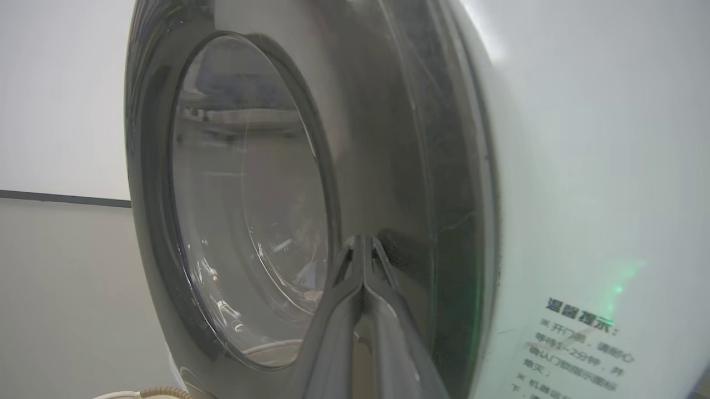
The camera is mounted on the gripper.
> Work out how far the surface at (x=89, y=280) is from the camera's viewpoint. In mm, please. No need to be exact.
746
> Work out how far the surface at (x=113, y=266) is from the camera's viewpoint. In mm, please. No need to be exact.
799
> Work out how far the surface at (x=130, y=284) is from the camera's viewpoint. In mm, please. No need to be exact.
752
> Work out how far the surface at (x=86, y=333) is from the camera's viewpoint. In mm, please. No need to be exact.
583
> Work out how far the surface at (x=100, y=320) is from the camera's viewpoint. In mm, please. No need to be exact.
623
> Work out how far the surface at (x=149, y=329) is from the camera's viewpoint. In mm, please. No need to be exact.
617
> Give the depth of the surface at (x=120, y=384) relative to the camera. In mm, please. No need to be exact.
487
